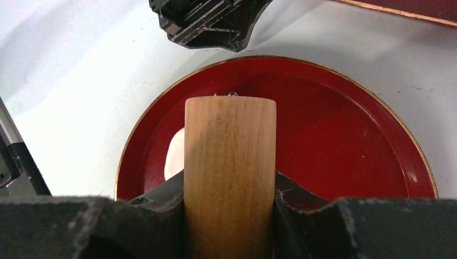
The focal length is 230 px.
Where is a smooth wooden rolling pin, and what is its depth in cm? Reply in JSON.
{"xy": [230, 121], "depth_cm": 7.6}
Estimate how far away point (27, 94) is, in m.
0.294
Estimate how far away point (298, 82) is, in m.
0.222
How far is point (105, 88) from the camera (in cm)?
27.0
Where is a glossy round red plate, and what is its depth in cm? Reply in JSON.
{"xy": [350, 155], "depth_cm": 21.8}
